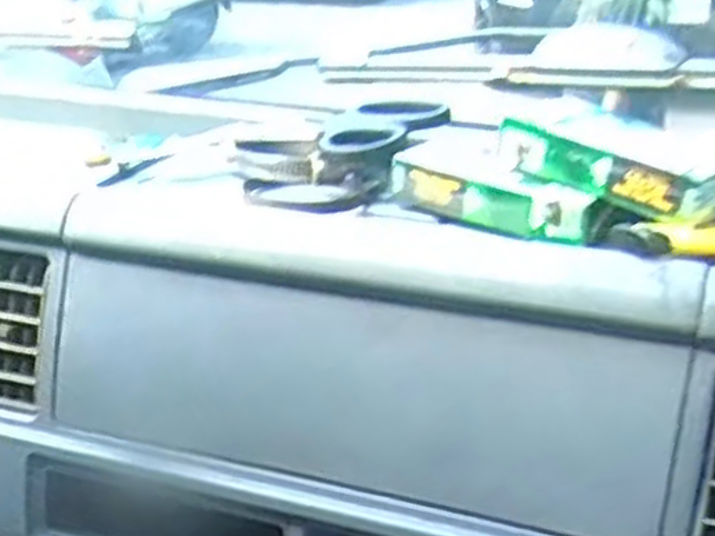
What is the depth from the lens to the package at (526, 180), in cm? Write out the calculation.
Opposite edges: (397, 155), (694, 187)
Physical size across the view ≈ 14.3 cm
Size in the image = √((694 - 397)² + (187 - 155)²) = 299 px
Focal length ≈ 970 px
Distance from the camera = focal length × physical size / size in the image = 970 × 14.3 / 299 = 46.4 cm
